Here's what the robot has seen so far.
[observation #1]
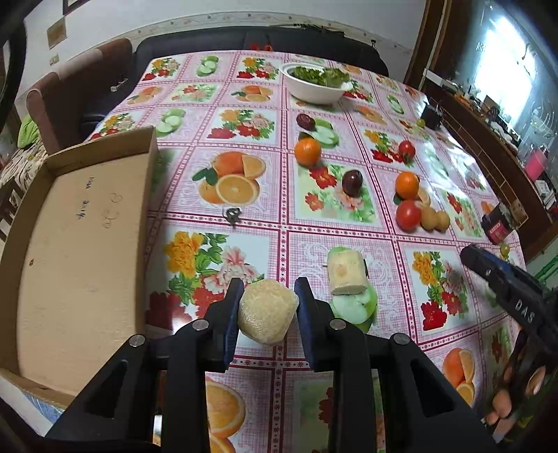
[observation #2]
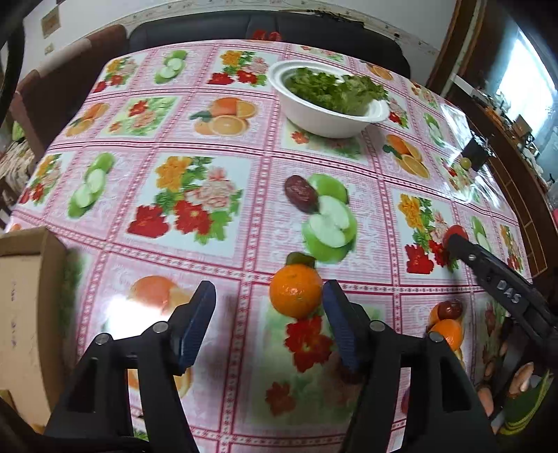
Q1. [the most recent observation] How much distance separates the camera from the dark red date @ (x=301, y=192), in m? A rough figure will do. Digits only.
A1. 0.17

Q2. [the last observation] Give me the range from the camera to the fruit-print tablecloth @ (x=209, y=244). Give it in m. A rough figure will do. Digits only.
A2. 0.16

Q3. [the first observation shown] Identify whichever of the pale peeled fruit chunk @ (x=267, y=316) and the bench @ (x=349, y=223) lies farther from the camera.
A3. bench

